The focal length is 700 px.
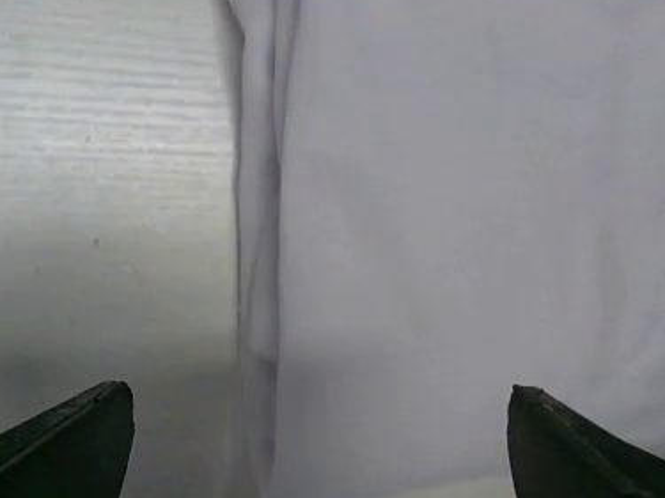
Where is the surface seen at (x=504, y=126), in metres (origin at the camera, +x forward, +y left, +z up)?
(0.289, -0.070, 0.049)

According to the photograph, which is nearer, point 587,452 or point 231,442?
point 587,452

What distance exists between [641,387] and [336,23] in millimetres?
217

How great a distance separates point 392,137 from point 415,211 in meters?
0.03

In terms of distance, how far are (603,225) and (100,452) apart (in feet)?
0.82

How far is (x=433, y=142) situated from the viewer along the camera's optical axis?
0.28m

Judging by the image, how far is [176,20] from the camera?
0.789 feet

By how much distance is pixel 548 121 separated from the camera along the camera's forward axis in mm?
296

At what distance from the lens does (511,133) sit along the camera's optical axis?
0.29 m

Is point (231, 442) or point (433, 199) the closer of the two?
point (231, 442)

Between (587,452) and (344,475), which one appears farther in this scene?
(344,475)

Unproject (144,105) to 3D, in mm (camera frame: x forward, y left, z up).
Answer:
(238, 62, 47)

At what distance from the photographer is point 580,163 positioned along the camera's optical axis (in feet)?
1.00

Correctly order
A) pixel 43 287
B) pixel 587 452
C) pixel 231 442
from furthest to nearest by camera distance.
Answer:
pixel 231 442, pixel 43 287, pixel 587 452

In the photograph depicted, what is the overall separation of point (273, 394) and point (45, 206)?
0.338ft

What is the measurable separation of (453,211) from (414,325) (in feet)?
0.16

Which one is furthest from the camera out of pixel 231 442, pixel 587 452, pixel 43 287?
pixel 231 442

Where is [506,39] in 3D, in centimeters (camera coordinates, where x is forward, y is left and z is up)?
(28.7, -7.0, 8.3)

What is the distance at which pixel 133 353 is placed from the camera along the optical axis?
9.44 inches

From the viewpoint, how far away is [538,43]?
0.29 metres

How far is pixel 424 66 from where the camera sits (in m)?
0.27

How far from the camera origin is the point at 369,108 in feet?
0.88

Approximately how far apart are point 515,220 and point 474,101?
0.05 meters
